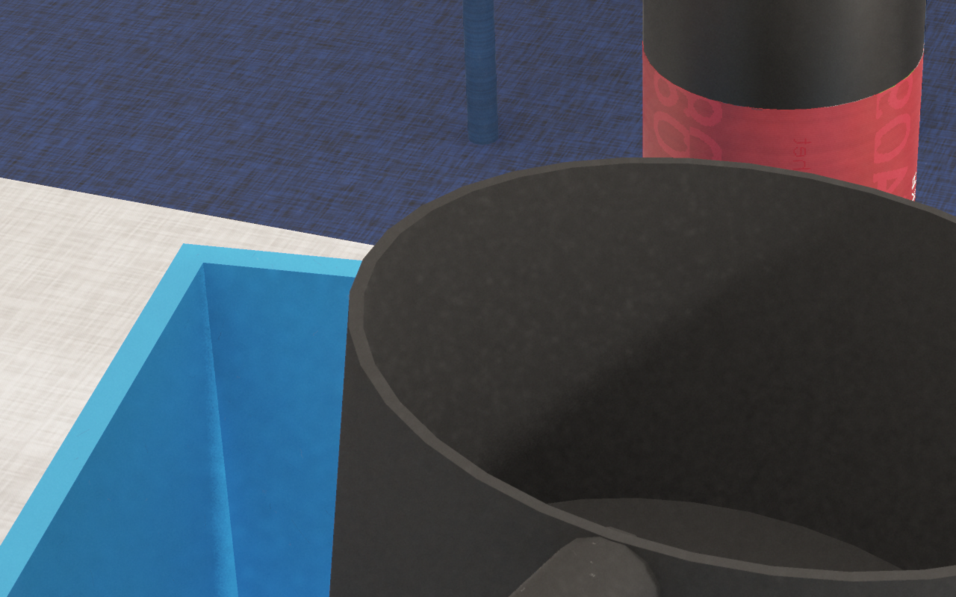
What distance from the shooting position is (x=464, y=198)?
0.619 metres

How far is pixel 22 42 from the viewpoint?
2.726m

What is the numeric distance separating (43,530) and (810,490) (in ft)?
0.607

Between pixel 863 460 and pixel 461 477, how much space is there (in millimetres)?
176

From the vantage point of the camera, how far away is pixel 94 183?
249.2 cm

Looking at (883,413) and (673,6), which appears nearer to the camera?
(883,413)

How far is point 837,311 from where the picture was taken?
656mm

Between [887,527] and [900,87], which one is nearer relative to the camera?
[887,527]

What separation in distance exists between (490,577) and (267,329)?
0.225 meters

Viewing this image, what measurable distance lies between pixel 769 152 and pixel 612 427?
10.1 cm

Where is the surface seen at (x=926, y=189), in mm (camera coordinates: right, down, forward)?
(391, -95, 2431)

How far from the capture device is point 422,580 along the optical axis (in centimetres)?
53.9

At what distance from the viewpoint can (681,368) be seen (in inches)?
26.37

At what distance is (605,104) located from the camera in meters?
2.579

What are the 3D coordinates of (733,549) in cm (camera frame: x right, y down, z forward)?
(6.1, 6.0, 67.1)

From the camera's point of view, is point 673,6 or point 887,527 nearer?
point 887,527

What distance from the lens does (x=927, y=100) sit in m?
2.565

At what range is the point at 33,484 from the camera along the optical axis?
0.853 m

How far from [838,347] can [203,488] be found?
0.187m

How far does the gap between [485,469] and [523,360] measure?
29 millimetres

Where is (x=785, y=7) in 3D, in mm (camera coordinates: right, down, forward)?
(78, -74, 710)
